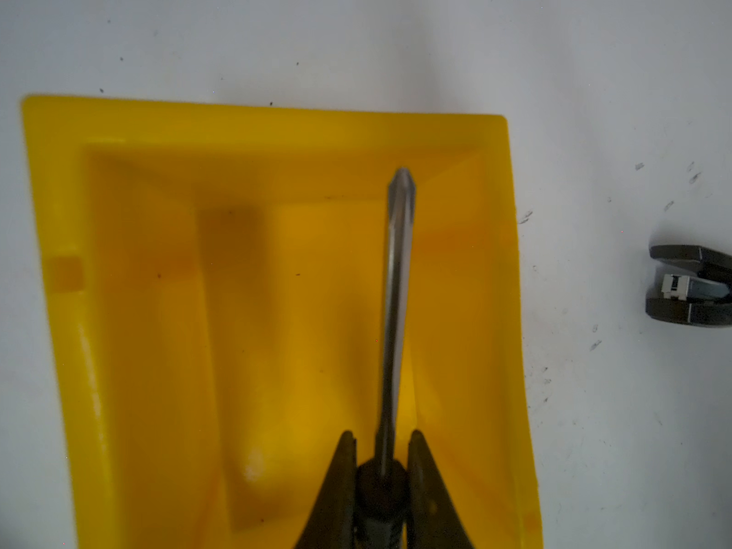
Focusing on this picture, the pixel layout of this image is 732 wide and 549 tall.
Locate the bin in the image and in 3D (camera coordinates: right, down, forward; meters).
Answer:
(53,199), at (-0.064, -0.014, 0.066)

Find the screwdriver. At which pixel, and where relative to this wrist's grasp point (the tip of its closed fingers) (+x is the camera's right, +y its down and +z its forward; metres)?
(396, 294), offset (0.003, -0.045, -0.029)

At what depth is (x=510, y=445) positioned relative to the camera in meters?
0.100

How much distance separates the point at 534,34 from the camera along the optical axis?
0.188 m

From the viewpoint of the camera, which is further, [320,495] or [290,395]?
[290,395]

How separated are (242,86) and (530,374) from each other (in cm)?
22.3

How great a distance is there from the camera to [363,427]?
0.543 feet

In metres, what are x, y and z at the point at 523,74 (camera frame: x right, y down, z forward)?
(0.099, -0.117, 0.187)

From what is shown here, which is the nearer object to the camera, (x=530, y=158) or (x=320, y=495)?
(x=320, y=495)

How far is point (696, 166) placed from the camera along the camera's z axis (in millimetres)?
228

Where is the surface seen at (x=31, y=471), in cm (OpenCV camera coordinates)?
(-13.4, 7.4, 13.2)

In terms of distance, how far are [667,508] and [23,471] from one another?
391mm

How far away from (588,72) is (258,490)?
307mm

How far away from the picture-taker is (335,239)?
0.159 meters

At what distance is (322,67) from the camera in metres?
0.157

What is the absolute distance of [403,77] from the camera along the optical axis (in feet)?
0.550

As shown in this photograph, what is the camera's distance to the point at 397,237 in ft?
0.205

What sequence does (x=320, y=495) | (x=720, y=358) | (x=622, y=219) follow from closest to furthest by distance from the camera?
(x=320, y=495), (x=622, y=219), (x=720, y=358)

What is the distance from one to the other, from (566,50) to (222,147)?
0.233 metres

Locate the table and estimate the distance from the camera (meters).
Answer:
(655,95), 0.216 meters
